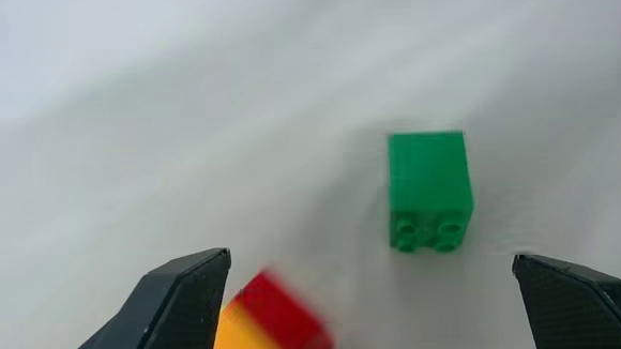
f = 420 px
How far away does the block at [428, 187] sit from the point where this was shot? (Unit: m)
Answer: The block at [428, 187] sits about 0.168 m away.
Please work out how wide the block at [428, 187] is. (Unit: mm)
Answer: Somewhere near 32 mm.
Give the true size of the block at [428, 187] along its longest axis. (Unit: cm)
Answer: About 5.0 cm.
